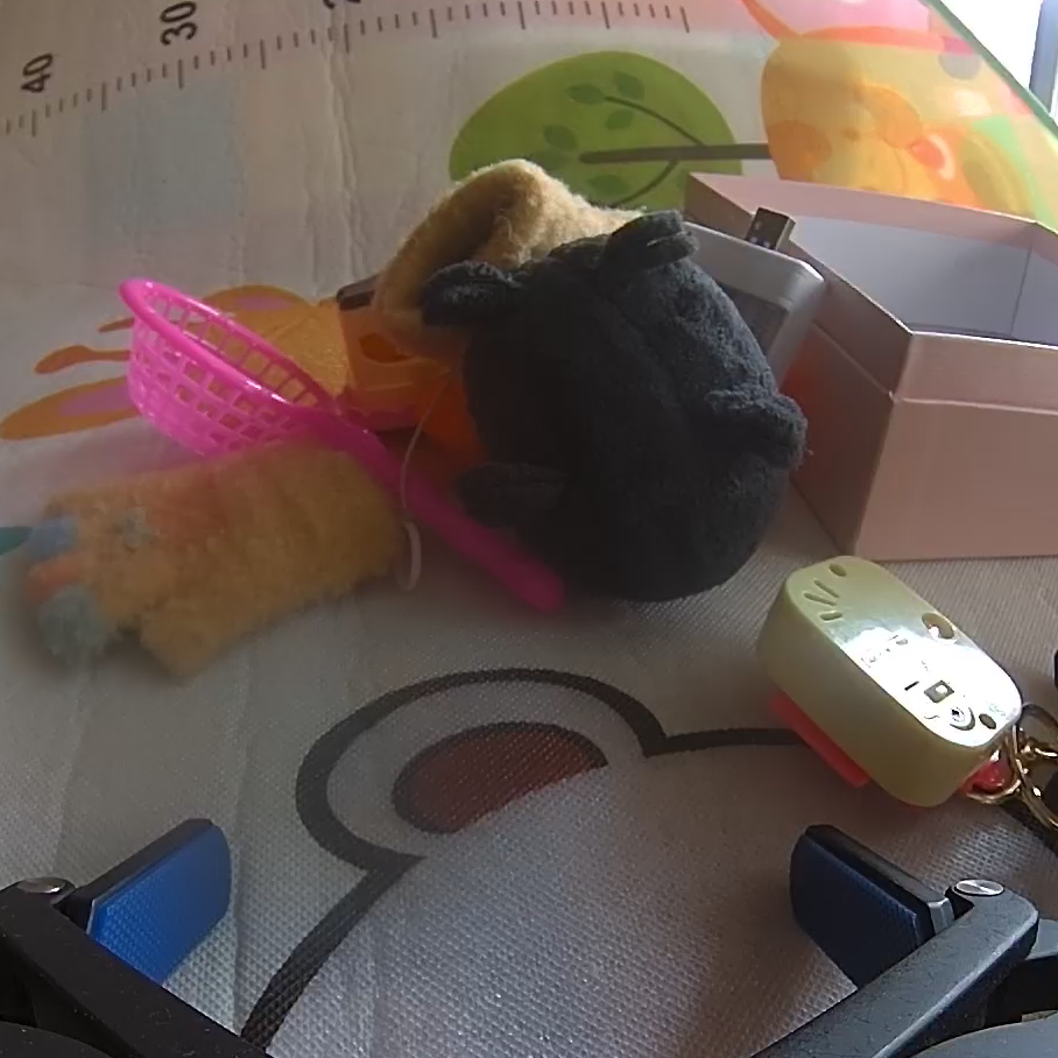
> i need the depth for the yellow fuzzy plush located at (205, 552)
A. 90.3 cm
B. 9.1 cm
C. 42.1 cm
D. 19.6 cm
D
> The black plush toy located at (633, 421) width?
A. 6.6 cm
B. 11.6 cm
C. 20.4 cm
A
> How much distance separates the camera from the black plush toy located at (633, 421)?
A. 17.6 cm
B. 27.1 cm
A
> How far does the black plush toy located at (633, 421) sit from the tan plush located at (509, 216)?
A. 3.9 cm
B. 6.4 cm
B
